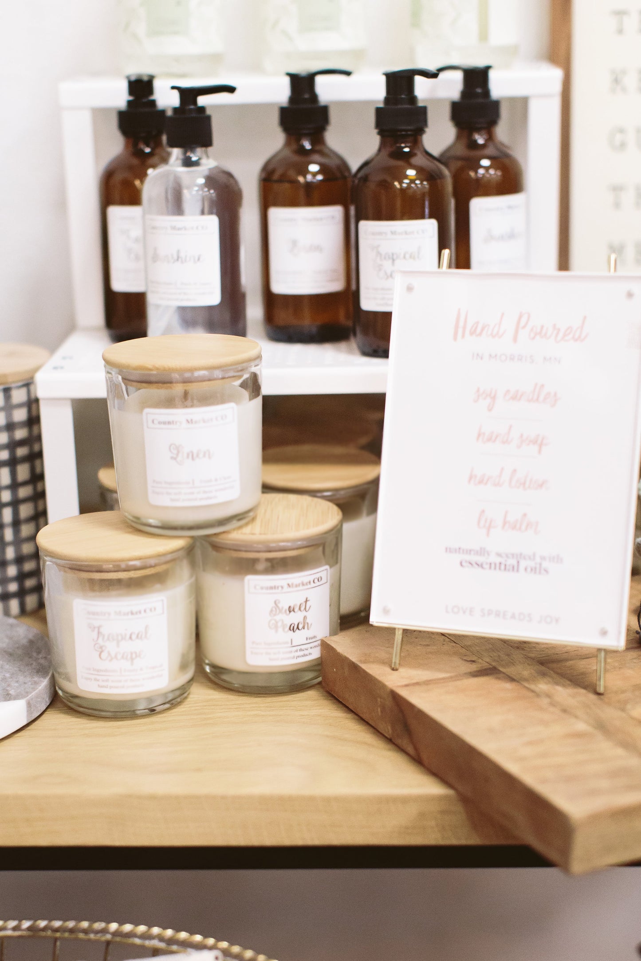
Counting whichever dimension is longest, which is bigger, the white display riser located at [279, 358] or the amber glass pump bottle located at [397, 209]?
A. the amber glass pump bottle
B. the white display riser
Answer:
B.
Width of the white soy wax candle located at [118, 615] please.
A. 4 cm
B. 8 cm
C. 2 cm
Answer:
B.
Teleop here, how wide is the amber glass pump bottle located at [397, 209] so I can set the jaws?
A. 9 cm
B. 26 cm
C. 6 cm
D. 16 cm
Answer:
C.
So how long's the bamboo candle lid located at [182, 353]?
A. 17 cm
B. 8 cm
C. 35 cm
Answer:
B.
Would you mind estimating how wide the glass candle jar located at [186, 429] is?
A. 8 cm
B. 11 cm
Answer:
A.
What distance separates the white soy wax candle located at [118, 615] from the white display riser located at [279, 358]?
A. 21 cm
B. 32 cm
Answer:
A.
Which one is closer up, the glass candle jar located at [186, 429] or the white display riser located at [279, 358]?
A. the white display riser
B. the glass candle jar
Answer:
B.
